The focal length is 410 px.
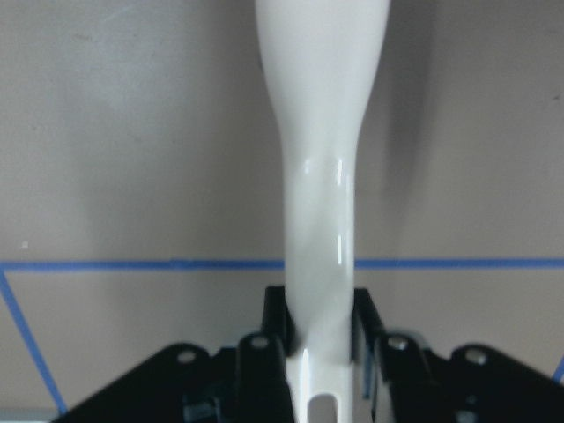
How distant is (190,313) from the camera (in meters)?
0.343

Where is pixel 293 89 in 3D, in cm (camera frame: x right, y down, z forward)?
(0.2, -3.8, 12.9)

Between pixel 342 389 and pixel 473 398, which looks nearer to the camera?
pixel 473 398

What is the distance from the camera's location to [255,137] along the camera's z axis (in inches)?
10.58

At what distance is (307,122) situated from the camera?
5.11 inches

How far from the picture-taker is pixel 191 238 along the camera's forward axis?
30.6cm

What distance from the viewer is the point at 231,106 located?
259mm

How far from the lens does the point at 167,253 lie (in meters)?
0.313

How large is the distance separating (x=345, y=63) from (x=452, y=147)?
0.175 meters

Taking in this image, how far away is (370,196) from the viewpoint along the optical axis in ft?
0.956

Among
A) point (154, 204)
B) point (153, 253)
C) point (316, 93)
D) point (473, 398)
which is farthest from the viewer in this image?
point (153, 253)

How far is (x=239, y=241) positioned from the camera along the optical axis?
1.011 feet

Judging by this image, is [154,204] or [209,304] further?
[209,304]

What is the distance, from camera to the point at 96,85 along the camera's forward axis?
0.251 metres

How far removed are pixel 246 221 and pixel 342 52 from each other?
19.1 centimetres

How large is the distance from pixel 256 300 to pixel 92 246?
5.24 inches

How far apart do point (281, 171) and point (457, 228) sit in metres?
0.138

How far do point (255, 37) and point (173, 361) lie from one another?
7.70 inches

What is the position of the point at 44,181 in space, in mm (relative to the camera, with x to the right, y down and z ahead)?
(-168, -20, 282)

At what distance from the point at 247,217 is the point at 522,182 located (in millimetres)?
195

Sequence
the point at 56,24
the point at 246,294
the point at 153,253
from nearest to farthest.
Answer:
the point at 56,24, the point at 153,253, the point at 246,294

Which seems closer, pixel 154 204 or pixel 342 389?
pixel 342 389

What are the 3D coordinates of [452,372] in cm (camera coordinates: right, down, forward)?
(4.2, 4.1, 10.5)
